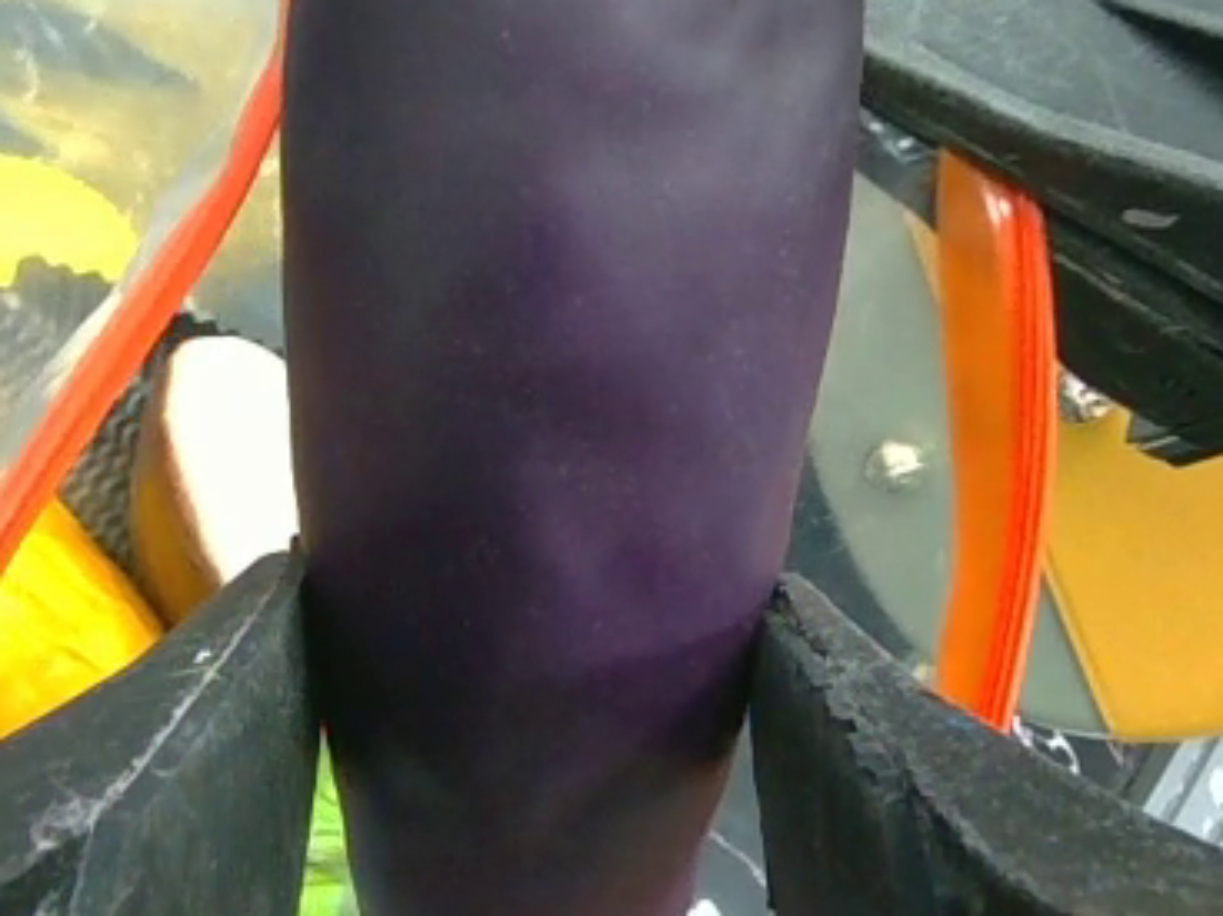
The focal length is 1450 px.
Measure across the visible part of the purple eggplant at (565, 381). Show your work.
Real span ≈ 4.3 cm
Endpoints: (291, 374), (814, 388)
Span in the image = √((814 - 291)² + (388 - 374)²) = 523 px
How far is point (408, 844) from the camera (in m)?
0.137
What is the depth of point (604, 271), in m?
0.106
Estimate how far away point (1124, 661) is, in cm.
46.2
